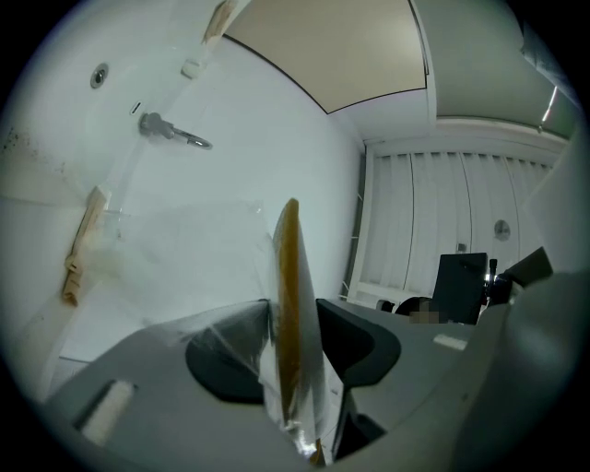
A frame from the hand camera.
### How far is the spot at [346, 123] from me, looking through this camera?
133 centimetres.

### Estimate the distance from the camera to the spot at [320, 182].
103 centimetres.

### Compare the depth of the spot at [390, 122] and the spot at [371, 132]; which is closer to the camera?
The spot at [390, 122].

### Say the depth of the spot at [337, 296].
151 centimetres.

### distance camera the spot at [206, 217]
49 centimetres.

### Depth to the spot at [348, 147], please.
142 centimetres.

